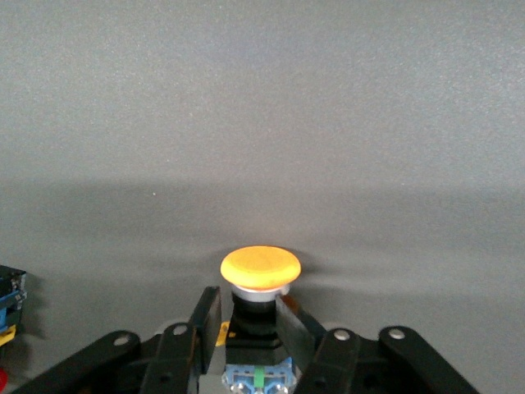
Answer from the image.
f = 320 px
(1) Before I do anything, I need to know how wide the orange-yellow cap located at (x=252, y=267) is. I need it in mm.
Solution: approx. 40 millimetres
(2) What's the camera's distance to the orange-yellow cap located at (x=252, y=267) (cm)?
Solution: approx. 15.4 centimetres
